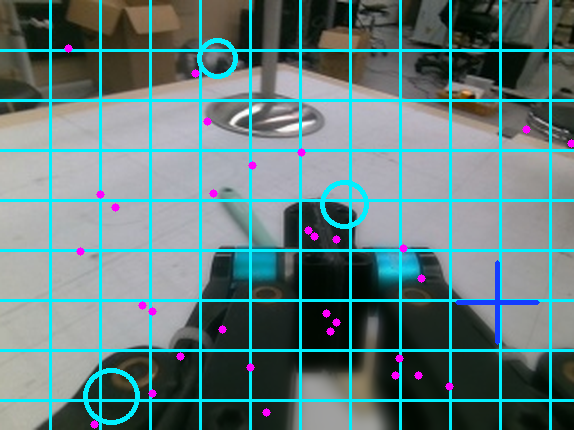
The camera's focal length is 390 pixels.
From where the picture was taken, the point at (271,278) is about 0.079 meters away.
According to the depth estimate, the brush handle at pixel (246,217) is 0.294 meters from the camera.
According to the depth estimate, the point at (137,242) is 0.266 meters from the camera.
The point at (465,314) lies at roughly 0.066 meters from the camera.
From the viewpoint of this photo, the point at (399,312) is 0.065 meters away.
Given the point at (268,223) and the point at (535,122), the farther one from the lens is the point at (535,122).
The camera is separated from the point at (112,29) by 1.984 meters.
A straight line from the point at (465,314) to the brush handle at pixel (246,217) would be 0.236 meters long.
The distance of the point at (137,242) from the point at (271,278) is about 0.213 meters.
